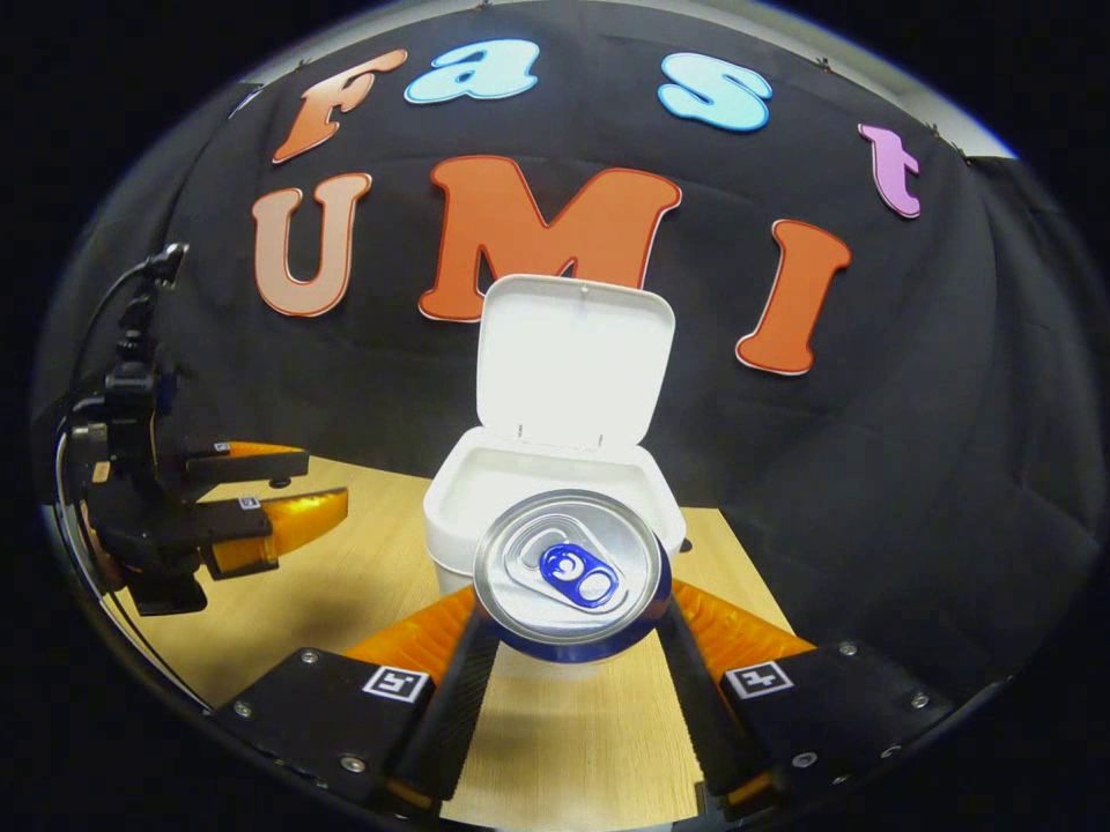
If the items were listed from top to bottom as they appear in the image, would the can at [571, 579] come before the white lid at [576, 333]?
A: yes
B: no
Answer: B: no
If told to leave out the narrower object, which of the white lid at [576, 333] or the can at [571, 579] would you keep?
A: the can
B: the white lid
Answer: B: the white lid
